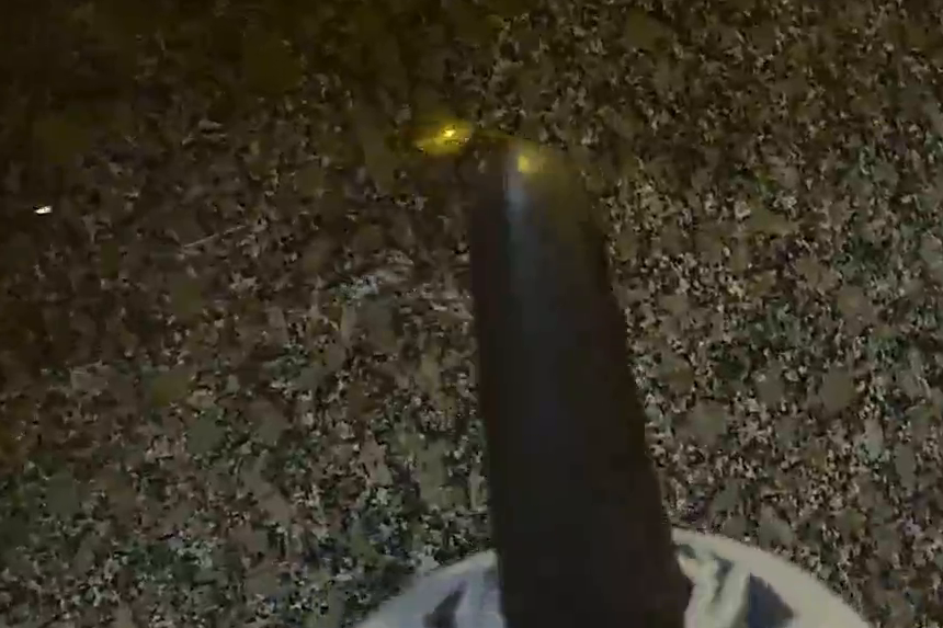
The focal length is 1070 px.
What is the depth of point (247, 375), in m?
0.48
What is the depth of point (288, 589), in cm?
47.3
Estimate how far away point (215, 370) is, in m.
0.47
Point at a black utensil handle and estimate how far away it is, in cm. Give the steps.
Position in the image: (563, 388)
Edge pixels: (498, 578), (672, 539)
Size in pixels = sqrt((672 - 498)^2 + (578 - 539)^2) = 178 px
Actual size: about 1.7 cm
Distance from the camera = focal length * actual size / size in pixels = 1070 * 1.7 / 178 = 10.2 cm
